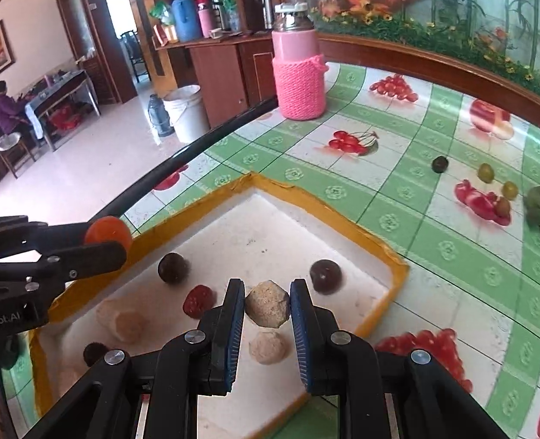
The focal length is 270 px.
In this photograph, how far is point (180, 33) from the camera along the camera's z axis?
1.325 meters

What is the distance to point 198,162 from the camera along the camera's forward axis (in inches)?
13.85

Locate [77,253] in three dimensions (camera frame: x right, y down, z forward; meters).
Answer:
(-0.103, 0.018, 0.115)

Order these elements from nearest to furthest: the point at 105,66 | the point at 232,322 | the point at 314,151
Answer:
the point at 232,322
the point at 314,151
the point at 105,66

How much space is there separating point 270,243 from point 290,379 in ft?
0.412

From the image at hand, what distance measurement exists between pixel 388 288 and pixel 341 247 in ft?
0.176

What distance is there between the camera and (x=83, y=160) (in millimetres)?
2054

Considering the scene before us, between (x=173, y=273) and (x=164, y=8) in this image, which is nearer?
(x=173, y=273)

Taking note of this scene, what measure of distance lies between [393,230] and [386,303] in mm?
105

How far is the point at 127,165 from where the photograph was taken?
6.016 ft

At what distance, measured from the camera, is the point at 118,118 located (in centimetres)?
261.2

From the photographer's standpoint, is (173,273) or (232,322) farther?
(173,273)

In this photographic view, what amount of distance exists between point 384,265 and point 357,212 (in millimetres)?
86

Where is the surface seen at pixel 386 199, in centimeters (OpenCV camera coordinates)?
(12.6, -2.2, 26.8)

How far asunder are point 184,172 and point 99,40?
11.679 ft

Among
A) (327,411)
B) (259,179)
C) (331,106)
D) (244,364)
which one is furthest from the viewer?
(331,106)

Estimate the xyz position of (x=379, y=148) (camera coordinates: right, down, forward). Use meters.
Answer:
(0.150, -0.096, 0.332)

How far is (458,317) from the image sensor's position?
6.73 inches

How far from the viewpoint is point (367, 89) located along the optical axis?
43.8cm

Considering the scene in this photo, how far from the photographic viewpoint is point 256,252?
24.3cm

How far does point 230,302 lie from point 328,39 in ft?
4.133

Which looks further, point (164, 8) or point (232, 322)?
point (164, 8)

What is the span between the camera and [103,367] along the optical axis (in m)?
0.058
